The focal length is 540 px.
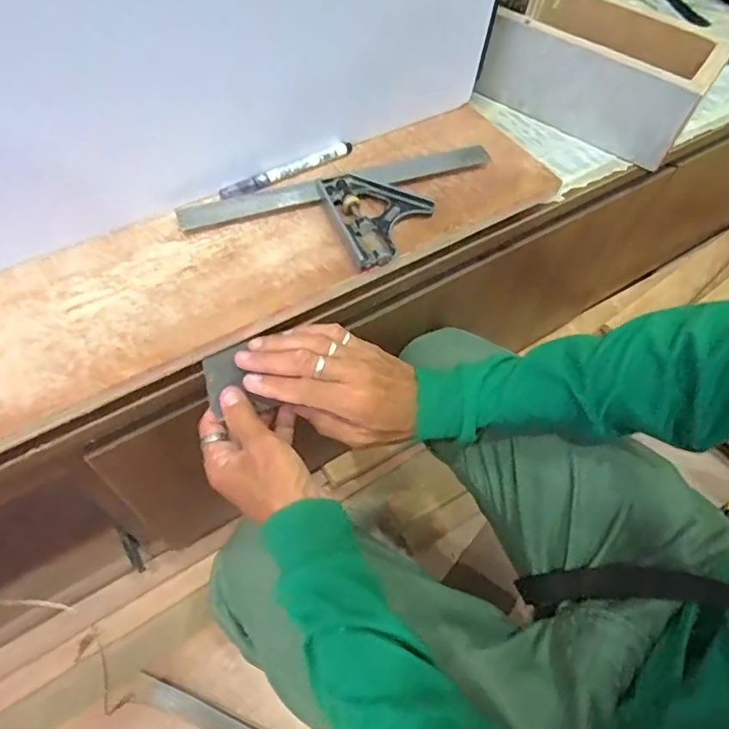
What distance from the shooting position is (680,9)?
0.810 metres

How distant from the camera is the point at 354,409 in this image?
0.414m

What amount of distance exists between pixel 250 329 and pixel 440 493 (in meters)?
0.465

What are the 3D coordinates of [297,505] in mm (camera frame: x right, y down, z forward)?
(-44, 94, 359)

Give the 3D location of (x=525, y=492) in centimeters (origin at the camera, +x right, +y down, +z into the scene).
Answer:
(15.4, 12.2, 51.5)

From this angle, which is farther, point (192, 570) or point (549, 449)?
point (192, 570)

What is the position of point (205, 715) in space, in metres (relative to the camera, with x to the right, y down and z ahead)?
(-0.149, 0.328, 0.504)

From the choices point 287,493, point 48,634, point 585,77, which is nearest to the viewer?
point 287,493

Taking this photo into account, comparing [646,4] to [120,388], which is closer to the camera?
[120,388]

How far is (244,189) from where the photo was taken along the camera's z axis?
484 mm

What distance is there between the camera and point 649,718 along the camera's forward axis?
0.344m

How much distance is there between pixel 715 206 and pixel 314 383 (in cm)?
103.2

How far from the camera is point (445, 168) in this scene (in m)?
0.531

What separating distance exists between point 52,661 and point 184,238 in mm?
558

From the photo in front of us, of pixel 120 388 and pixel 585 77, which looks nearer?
pixel 120 388

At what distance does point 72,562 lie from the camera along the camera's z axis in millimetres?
696

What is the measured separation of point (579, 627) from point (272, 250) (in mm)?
390

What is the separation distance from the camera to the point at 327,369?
0.416 meters

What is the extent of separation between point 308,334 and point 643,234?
878 mm

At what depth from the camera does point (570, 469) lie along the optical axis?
489 millimetres

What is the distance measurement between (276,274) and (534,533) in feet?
1.109

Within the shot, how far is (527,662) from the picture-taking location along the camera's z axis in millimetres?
408

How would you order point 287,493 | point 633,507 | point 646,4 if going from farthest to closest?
point 646,4 > point 633,507 > point 287,493
